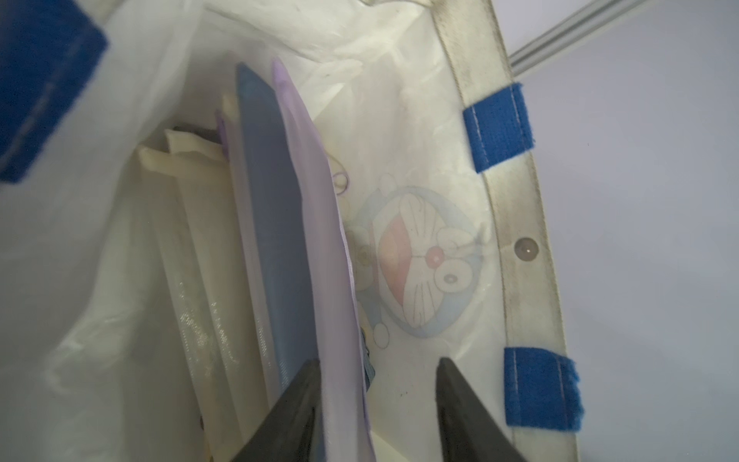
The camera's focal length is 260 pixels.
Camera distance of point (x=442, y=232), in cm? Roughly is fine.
20 cm
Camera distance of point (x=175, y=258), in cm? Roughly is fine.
14 cm
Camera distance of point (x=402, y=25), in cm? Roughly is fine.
15 cm
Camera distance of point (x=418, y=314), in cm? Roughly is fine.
21 cm
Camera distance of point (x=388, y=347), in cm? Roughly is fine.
23 cm
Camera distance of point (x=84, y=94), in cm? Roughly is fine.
6 cm
